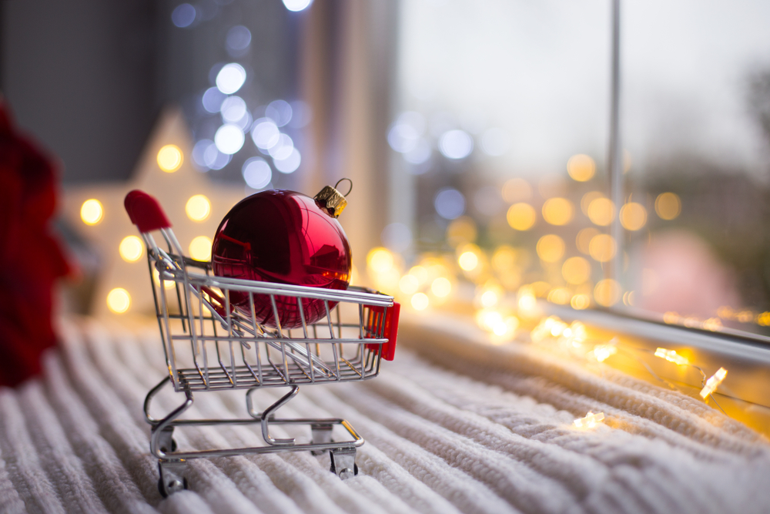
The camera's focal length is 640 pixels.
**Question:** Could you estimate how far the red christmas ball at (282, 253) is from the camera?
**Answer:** ~25.5 cm

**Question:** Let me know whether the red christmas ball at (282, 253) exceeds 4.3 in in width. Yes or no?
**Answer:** no

